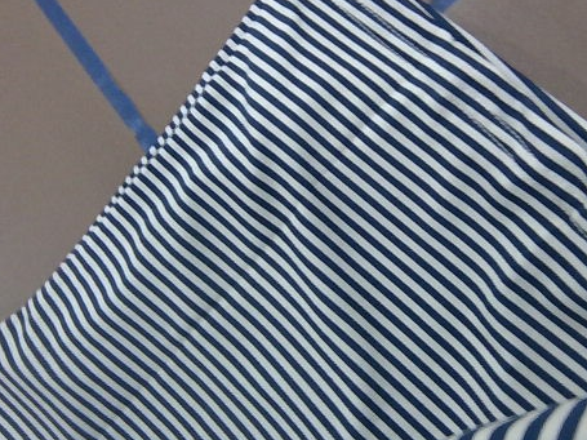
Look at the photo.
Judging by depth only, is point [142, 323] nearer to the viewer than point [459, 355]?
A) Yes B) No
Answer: B) No
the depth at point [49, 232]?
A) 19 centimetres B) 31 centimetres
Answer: B) 31 centimetres
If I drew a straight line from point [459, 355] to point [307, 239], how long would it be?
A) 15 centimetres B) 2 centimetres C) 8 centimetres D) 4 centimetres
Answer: C) 8 centimetres
